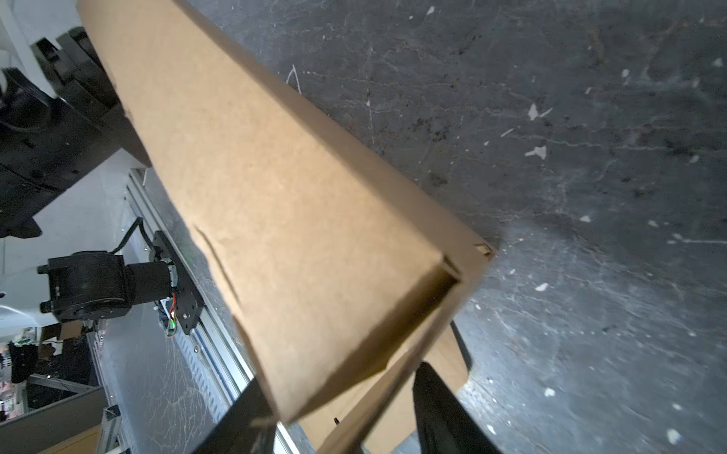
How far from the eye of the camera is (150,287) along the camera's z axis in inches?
16.18

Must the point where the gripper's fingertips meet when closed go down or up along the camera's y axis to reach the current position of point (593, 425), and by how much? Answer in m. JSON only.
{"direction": "down", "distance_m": 0.058}

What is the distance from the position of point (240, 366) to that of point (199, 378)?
0.116m

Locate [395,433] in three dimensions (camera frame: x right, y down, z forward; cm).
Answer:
(3.8, 16.2, 21.4)

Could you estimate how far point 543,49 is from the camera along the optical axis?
0.161m

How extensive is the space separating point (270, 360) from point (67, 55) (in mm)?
241

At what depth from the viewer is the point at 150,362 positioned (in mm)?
515

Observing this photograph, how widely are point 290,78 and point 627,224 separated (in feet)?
1.013

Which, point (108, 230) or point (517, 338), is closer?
point (517, 338)

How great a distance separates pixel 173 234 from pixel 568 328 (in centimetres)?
54.7

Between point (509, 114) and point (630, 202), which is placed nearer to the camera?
point (630, 202)

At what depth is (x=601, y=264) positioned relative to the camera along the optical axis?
147mm

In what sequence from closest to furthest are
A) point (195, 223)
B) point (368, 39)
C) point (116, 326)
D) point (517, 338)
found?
1. point (195, 223)
2. point (517, 338)
3. point (368, 39)
4. point (116, 326)

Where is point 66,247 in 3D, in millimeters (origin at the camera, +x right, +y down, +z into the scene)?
(-647, 42, 580)

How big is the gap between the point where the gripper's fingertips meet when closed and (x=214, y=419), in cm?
40.8

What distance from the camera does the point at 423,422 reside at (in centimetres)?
8.1

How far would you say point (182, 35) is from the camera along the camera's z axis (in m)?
0.097

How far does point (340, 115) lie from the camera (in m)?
0.249

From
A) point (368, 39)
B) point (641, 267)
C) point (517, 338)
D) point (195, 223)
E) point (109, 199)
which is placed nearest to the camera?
point (195, 223)

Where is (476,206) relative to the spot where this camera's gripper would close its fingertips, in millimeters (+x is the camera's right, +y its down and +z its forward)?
(90, -65, 88)

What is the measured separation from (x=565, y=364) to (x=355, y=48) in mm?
280

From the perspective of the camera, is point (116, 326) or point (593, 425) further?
point (116, 326)

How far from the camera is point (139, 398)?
553 mm

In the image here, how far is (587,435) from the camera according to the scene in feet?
0.496

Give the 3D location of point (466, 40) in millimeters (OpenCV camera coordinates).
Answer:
(85, -128, 185)

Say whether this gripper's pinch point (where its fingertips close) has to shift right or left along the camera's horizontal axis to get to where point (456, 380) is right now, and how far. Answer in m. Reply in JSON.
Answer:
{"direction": "right", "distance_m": 0.079}

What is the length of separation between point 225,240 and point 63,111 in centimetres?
20.0
